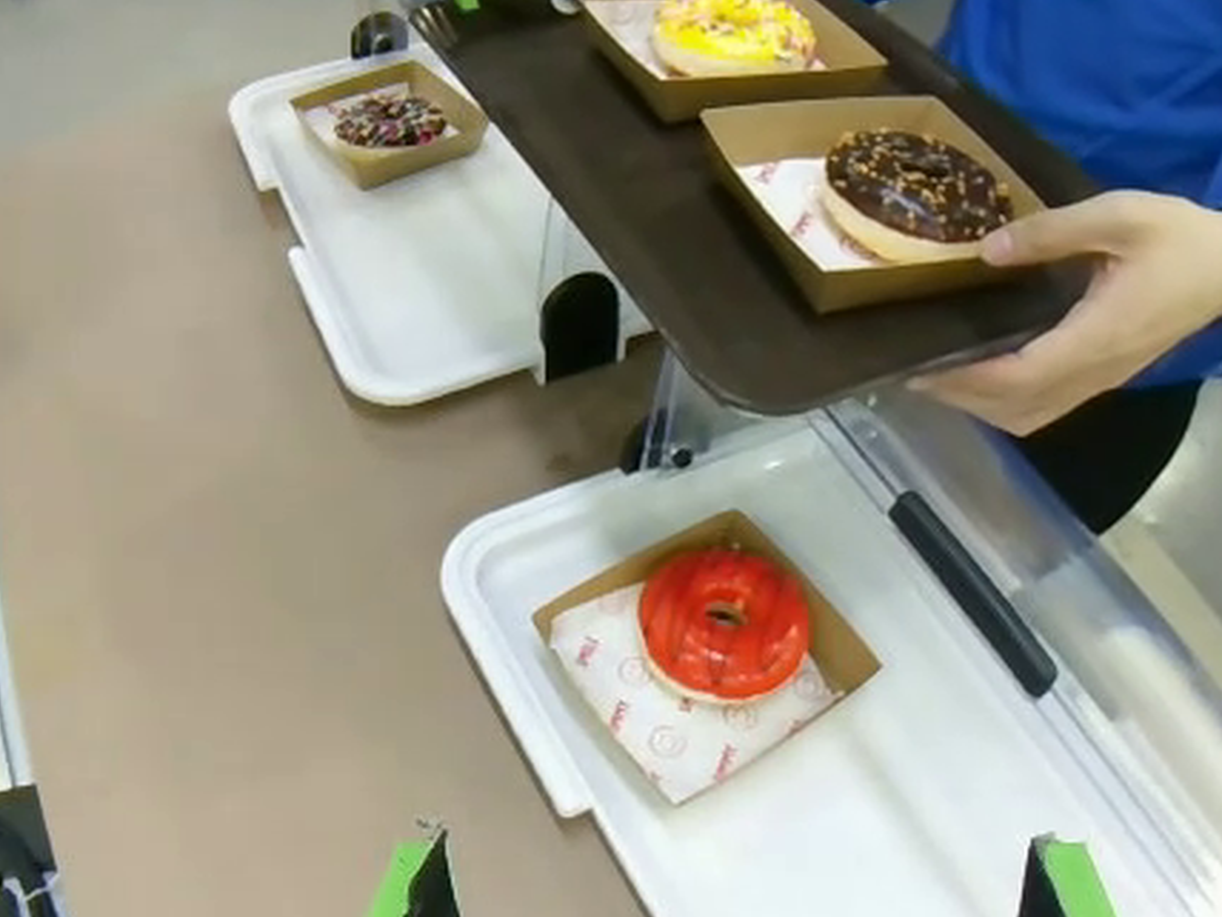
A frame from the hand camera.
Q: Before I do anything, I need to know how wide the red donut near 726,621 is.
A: 8.8 cm
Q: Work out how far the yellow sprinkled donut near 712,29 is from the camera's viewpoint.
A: 49.9 cm
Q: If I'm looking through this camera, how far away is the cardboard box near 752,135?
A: 46.3 cm
